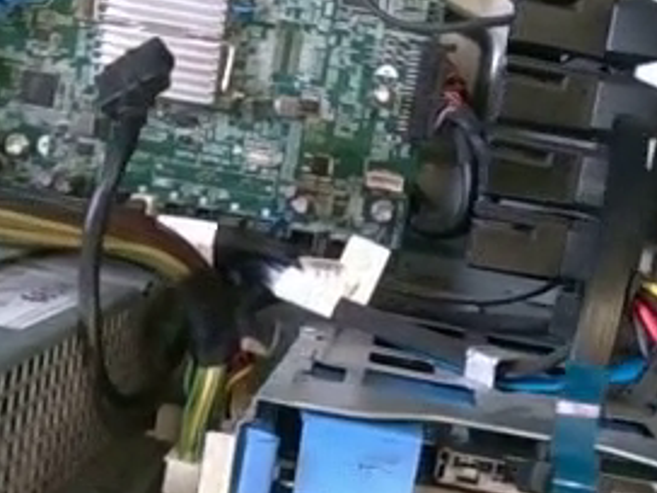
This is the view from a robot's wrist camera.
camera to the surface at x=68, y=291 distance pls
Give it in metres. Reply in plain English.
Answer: Around 0.302m.
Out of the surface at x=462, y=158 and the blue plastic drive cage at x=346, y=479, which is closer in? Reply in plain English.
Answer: It's the blue plastic drive cage at x=346, y=479.
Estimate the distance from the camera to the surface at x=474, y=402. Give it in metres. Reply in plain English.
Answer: It's roughly 0.236m from the lens.
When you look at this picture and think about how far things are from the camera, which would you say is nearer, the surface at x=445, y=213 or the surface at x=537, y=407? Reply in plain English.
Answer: The surface at x=537, y=407 is in front.
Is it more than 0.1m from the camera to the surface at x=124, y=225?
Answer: yep
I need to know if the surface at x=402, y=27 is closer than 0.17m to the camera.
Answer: nope
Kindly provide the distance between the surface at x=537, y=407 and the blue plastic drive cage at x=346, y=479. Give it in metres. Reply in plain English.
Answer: About 0.060m, straight-line.
